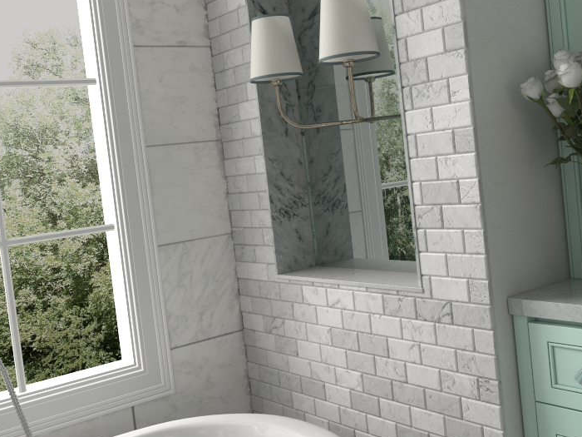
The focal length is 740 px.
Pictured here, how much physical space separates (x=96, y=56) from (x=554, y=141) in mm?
1542

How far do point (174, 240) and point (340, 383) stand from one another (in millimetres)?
804

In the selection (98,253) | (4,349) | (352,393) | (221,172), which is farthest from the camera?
(98,253)

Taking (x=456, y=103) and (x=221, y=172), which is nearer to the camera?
(x=456, y=103)

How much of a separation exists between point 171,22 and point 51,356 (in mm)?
5683

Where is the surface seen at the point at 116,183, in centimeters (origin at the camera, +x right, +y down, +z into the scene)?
(-62, -12, 259)

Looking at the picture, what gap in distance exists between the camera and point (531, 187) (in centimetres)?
206

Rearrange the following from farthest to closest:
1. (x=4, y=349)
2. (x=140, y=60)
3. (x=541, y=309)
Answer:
(x=4, y=349), (x=140, y=60), (x=541, y=309)

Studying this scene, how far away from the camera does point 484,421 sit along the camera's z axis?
6.60 feet

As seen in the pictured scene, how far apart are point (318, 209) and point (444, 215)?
78cm

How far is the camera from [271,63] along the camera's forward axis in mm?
2388

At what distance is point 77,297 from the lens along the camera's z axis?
7.75 metres

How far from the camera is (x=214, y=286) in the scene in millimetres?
2839

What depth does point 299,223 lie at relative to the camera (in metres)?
2.74

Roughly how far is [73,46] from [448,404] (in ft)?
21.9

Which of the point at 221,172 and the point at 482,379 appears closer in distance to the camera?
the point at 482,379

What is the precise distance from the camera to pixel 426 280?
2106 millimetres

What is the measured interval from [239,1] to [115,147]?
0.69 m

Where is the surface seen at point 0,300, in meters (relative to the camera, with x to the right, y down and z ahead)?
(-2.89, 0.81, 7.27)

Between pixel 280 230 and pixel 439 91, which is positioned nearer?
pixel 439 91

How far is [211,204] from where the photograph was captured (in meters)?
2.83

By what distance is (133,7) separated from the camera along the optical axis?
2640mm

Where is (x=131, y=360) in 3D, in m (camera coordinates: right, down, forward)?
(-0.58, 0.51, 2.65)
